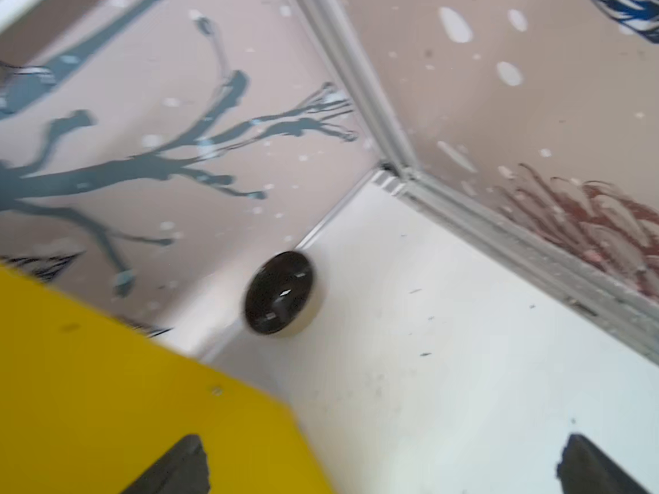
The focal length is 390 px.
For this image, determine the depth of the surface at (588, 173).
[a] 166 mm [b] 585 mm [c] 312 mm [d] 1096 mm
Answer:
c
For this image, determine the depth of the surface at (26, 8).
[a] 220 mm [b] 362 mm
Answer:
b
For this image, determine the depth of the surface at (436, 221).
[a] 939 mm [b] 517 mm [c] 157 mm [d] 285 mm
Answer:
b
For this image, determine the depth of the surface at (629, 115).
[a] 474 mm [b] 238 mm [c] 943 mm
Answer:
b
For this image, determine the depth of the surface at (39, 409).
[a] 356 mm [b] 86 mm [c] 222 mm [d] 138 mm
Answer:
c
For this image, determine the depth of the surface at (622, 243).
[a] 109 mm [b] 62 mm [c] 193 mm [d] 342 mm
Answer:
d
What's the range from the camera to the surface at (79, 360)?
[a] 139 mm [b] 72 mm [c] 270 mm
Answer:
c
